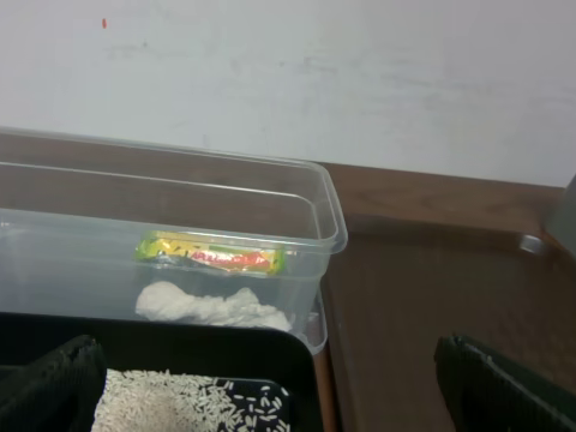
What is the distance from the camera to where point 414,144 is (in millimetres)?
618

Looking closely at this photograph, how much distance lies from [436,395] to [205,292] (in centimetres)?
18.1

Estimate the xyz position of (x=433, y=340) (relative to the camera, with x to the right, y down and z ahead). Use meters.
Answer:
(0.121, 0.103, 0.329)

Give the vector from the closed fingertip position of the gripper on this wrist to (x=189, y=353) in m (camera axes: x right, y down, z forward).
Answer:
(-0.061, 0.059, 0.164)

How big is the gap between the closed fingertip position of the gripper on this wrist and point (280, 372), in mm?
188

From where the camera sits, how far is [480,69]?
1.864ft

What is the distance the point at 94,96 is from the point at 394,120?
0.441m

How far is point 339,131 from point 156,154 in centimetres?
33.1

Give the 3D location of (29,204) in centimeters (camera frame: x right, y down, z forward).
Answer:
(-24.7, -1.1, 35.7)

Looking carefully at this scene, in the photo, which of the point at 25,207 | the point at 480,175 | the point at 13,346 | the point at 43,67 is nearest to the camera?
the point at 13,346

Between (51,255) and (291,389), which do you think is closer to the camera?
(51,255)

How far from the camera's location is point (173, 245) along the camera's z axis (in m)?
0.241

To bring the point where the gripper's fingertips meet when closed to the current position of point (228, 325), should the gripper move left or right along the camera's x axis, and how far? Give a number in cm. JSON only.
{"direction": "left", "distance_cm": 3.4}

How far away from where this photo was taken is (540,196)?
0.632 m

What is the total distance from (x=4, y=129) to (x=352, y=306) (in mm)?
341

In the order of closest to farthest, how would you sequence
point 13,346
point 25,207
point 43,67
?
point 13,346 → point 25,207 → point 43,67

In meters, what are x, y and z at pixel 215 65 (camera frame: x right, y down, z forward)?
(-0.101, -0.208, 0.532)

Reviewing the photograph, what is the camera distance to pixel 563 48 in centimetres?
56.6

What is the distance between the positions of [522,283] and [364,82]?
12.95 inches

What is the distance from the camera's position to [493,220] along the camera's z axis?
21.18 inches

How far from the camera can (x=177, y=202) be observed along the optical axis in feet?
1.201

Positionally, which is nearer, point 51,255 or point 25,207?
point 51,255

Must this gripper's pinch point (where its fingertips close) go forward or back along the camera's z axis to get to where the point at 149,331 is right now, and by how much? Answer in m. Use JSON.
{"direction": "forward", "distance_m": 0.156}

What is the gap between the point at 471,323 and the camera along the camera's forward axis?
0.354m

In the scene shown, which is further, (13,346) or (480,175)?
(480,175)

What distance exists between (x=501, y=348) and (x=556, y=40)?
1.528 ft

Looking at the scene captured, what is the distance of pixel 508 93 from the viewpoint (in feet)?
1.938
